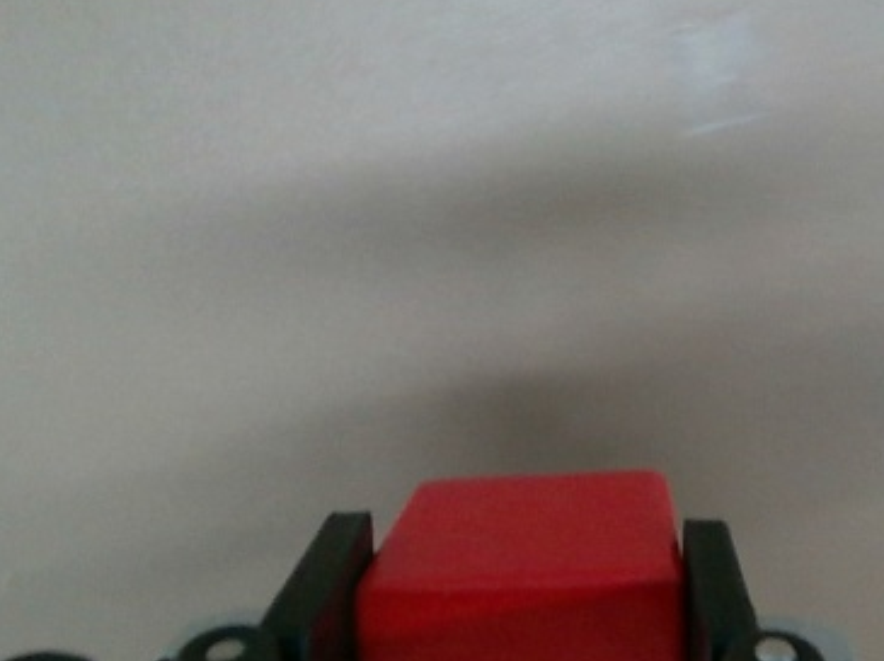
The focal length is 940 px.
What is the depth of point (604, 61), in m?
0.26
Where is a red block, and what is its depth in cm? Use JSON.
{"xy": [519, 606], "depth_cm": 13.2}
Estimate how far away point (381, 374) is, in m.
0.27
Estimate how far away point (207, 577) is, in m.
0.28
